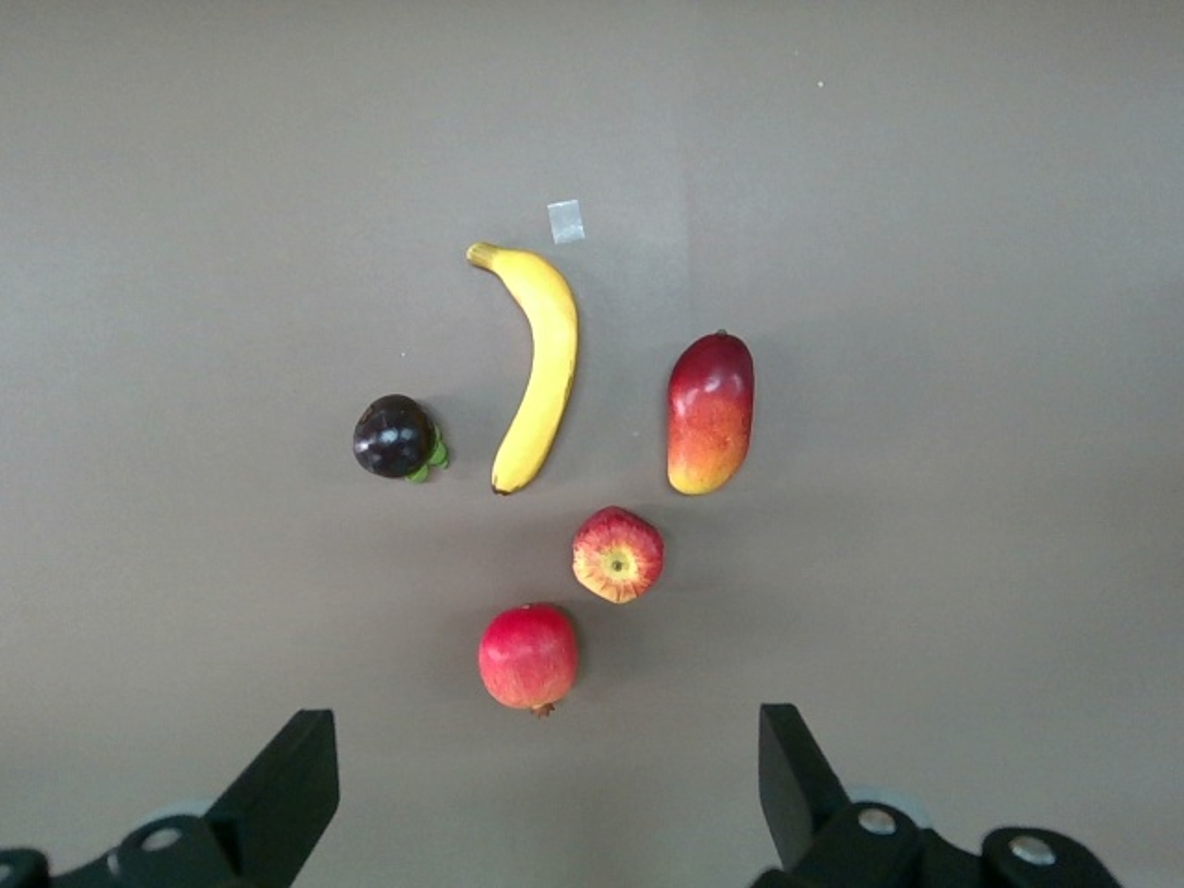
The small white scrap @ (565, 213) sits 54.8 cm from the camera.
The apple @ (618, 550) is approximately 6.7 cm in width.
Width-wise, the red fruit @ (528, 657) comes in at 7.5 cm.
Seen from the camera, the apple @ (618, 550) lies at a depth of 52.7 cm.
